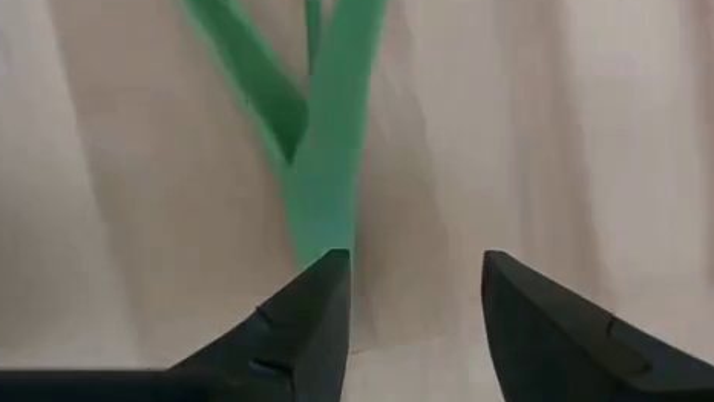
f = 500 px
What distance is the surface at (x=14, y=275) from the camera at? 14 centimeters.
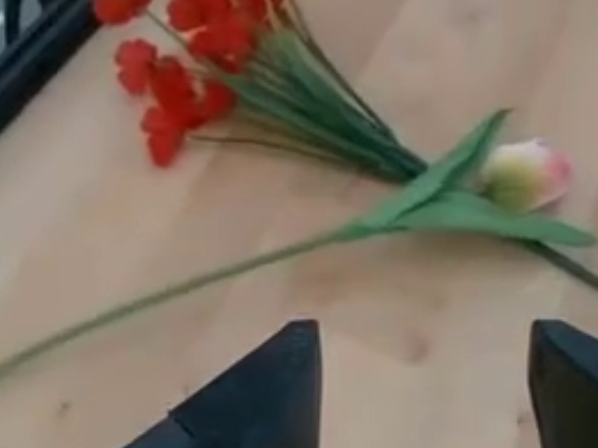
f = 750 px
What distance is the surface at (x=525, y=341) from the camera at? 32 centimeters.
